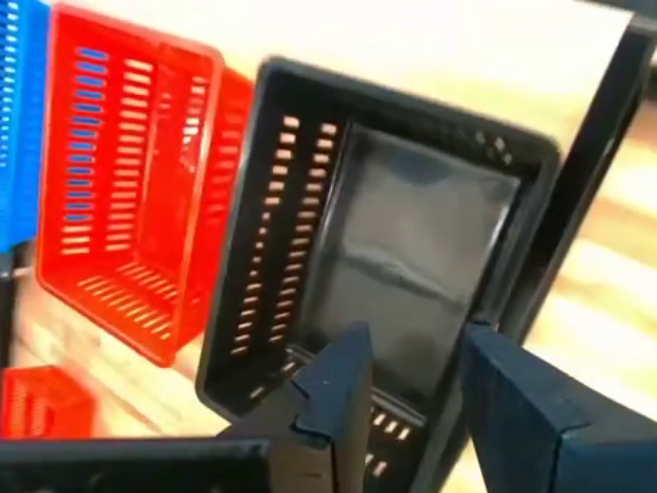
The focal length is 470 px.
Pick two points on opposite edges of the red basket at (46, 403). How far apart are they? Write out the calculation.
Physical size ≈ 12.7 cm
Opposite edges: (2, 402), (94, 402)
Size in pixels = 94 − 2 = 92 px
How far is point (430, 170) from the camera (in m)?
0.21
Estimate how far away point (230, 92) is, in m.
0.20
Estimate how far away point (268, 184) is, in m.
0.20
